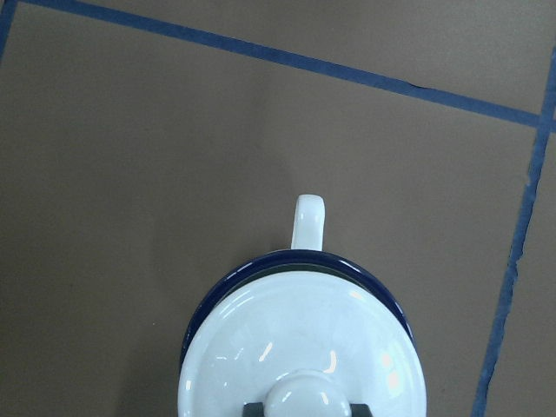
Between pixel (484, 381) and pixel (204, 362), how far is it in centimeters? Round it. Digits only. 23
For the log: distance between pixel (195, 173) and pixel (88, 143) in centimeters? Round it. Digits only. 8
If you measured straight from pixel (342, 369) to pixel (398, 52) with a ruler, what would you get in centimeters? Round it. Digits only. 24
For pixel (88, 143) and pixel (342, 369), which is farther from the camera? pixel (88, 143)
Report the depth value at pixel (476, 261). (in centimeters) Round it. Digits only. 29
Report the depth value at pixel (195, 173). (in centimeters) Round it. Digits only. 29
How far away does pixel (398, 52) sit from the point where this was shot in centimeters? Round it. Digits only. 29
